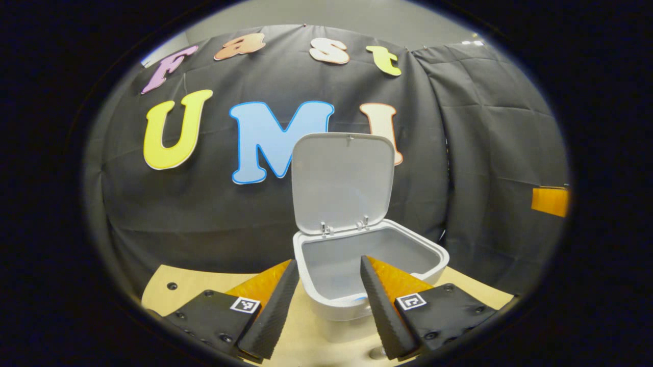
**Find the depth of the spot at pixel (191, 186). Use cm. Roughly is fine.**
approximately 49 centimetres

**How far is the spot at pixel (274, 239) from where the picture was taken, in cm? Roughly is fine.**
approximately 63 centimetres

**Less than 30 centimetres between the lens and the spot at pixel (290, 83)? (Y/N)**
N

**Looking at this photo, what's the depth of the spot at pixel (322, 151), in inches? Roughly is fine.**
approximately 12 inches

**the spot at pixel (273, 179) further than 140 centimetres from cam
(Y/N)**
N

